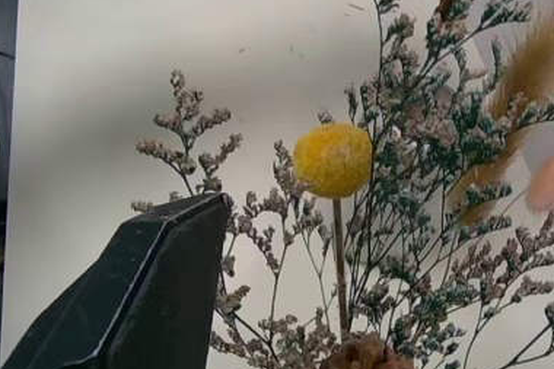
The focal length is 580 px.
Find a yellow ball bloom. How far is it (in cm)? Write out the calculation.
Position in the image: (333, 155)
Edges: (295, 161), (371, 161)
Size in the image = 371 − 295 = 76 px
Physical size ≈ 2.1 cm
Depth = focal length × physical size / size in the image = 580 × 2.1 / 76 = 16.0 cm
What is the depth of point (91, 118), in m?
0.415
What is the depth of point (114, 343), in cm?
6.0
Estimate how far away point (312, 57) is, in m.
0.487
